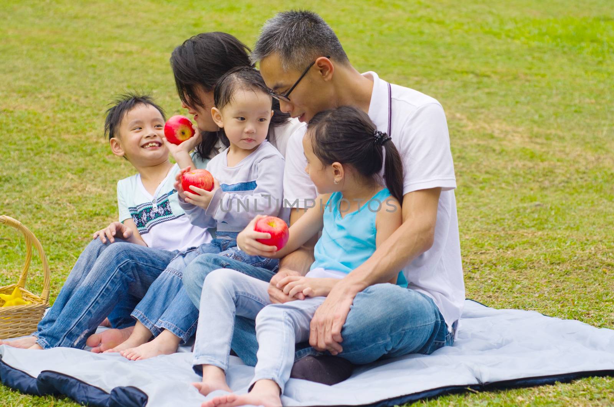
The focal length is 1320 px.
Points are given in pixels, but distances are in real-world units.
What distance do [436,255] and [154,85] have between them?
63.4 ft

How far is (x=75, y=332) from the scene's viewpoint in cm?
742

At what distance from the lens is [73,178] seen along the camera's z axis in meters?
17.6

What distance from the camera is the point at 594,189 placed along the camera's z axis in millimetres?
18125

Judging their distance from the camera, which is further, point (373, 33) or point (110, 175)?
point (373, 33)

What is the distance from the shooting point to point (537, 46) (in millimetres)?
35531

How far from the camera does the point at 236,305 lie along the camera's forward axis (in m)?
6.44

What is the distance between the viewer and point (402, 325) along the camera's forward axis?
6.17m

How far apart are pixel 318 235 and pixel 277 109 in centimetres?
120

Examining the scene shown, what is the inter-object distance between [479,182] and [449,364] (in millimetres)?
12713

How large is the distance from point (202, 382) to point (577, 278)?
561 cm

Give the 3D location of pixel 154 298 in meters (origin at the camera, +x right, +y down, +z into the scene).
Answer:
(-0.87, 0.54, 7.51)

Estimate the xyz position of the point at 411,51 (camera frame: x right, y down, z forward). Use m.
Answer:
(2.66, -3.88, 33.53)

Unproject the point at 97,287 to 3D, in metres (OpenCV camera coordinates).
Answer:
(-1.18, 0.47, 7.44)

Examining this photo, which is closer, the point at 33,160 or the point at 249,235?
the point at 249,235

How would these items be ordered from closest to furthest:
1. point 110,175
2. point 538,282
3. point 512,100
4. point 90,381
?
point 90,381
point 538,282
point 110,175
point 512,100

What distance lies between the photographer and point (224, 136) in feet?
28.8

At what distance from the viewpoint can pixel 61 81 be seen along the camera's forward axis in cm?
2475

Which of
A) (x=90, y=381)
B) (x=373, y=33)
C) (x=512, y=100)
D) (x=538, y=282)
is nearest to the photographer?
(x=90, y=381)

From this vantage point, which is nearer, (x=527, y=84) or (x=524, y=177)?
(x=524, y=177)

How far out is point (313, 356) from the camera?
627 centimetres

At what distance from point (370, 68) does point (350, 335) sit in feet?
77.1

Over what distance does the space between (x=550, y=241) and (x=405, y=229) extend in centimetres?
734
